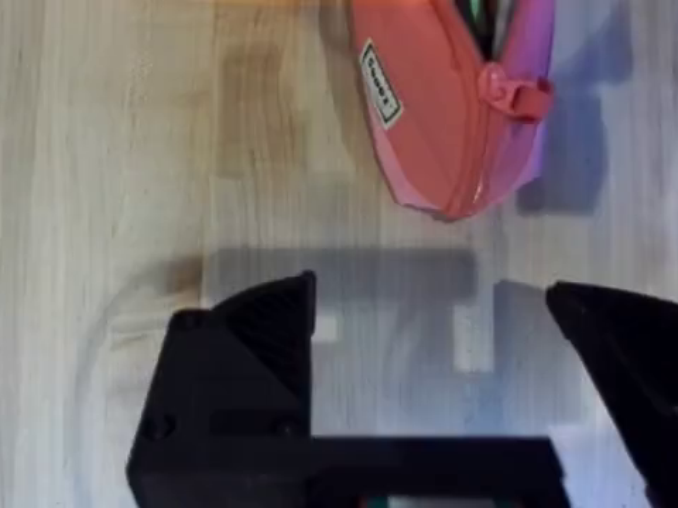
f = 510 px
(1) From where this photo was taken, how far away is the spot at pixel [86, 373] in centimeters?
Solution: Around 25.6 cm.
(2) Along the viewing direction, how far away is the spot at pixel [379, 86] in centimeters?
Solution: Depth: 24.0 cm.
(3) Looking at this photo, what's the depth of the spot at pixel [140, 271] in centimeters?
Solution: Roughly 26.2 cm from the viewpoint.
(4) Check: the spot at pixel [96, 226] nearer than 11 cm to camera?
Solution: no
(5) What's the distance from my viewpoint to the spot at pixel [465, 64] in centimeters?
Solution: It's 18.8 cm away.
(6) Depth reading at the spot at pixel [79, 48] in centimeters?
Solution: The camera is 27.3 cm from the spot at pixel [79, 48].
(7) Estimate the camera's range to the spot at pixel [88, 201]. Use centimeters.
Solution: I'd estimate 26.5 cm.
